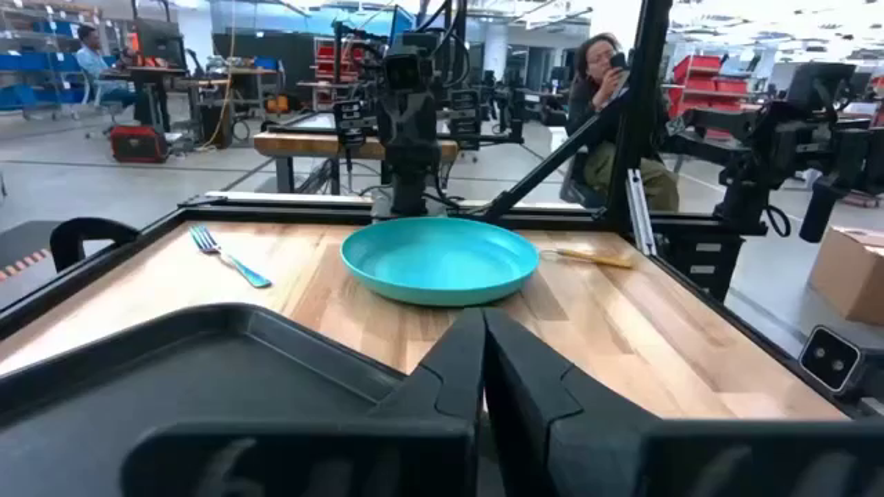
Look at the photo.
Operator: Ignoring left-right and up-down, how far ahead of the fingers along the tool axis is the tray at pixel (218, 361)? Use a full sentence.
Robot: Along where the gripper points, the separation between its tips and the tray at pixel (218, 361) is 23.4 centimeters.
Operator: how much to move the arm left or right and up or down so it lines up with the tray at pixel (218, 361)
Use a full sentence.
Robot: The sideways and vertical offset from the gripper's axis to the tray at pixel (218, 361) is 20.8 centimeters left and 16.6 centimeters down.
